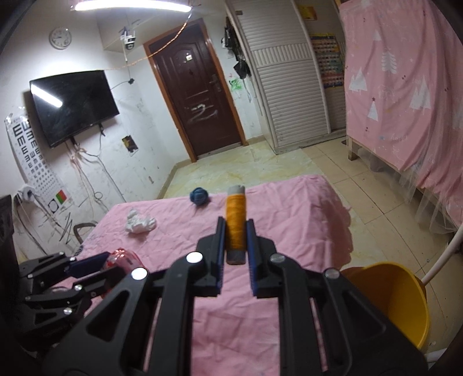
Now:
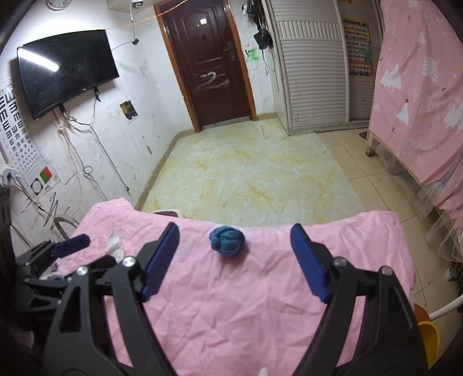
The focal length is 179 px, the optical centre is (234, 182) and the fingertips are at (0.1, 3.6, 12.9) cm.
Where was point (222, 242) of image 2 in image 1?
[195, 195]
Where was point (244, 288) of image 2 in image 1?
[206, 217]
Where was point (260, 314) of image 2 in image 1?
[213, 226]
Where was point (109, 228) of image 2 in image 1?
[128, 212]
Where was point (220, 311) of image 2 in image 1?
[193, 230]
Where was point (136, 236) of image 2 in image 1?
[147, 210]
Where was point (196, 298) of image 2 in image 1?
[181, 228]
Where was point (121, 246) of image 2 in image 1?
[137, 214]
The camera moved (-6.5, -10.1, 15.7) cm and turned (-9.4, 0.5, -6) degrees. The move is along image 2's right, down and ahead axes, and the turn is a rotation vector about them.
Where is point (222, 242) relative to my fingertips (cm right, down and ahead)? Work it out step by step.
Same point in image 1: (195, 195)
Lens distortion: small
Corrected for the turn = (195, 195) rotated by (9.4, -0.5, 6) degrees = (194, 161)
Shift in y = 161 - 242 = -81 px
Pixels from centre = 161 - 182 = -21 px
Depth = (focal length · move down - pixels from centre · move ahead) / shift = (179 · (-10.1) - (-21) · 15.7) / (-81) = (-1807.9 - (-329.7)) / (-81) = -1478.2 / (-81) = 18.2 cm
Right of the camera ≈ -1.3 cm
Down from the camera ≈ 6.5 cm
Offset = (right, down, depth) - fingertips = (-1.3, 6.5, 18.2) - (0.1, 3.6, 12.9) = (-1.4, 2.9, 5.3) cm
Is that point where the fingertips would close? no
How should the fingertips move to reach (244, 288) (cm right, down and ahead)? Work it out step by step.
Same point in image 1: (206, 217)
Lens distortion: too large to triangulate
Estimated depth ≈ 15.3 cm
Right of the camera ≈ 1.0 cm
Down from the camera ≈ 10.5 cm
Offset = (right, down, depth) - fingertips = (1.0, 10.5, 15.3) - (0.1, 3.6, 12.9) = (0.9, 6.9, 2.4) cm
Is that point where the fingertips would close? no
